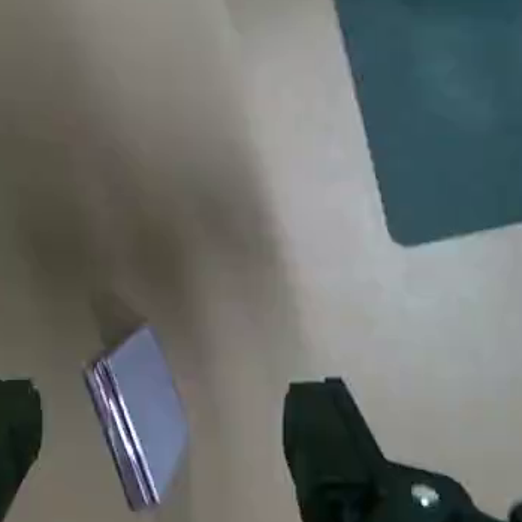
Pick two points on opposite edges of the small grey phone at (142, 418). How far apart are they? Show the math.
Actual size ≈ 7.7 cm
Opposite edges: (117, 345), (168, 491)
Size in the image = √((168 − 117)² + (491 − 345)²) = 155 px
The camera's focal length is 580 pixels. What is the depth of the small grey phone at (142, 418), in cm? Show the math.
Depth = focal length × actual size ÷ size in the image = 580 × 7.7 ÷ 155 = 28.8 cm
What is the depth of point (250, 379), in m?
0.352
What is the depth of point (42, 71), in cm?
36.5
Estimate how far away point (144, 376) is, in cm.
31.4
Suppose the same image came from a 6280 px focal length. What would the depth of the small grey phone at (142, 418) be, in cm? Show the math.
Depth = focal length × actual size ÷ size in the image = 6280 × 7.7 ÷ 155 = 312.0 cm
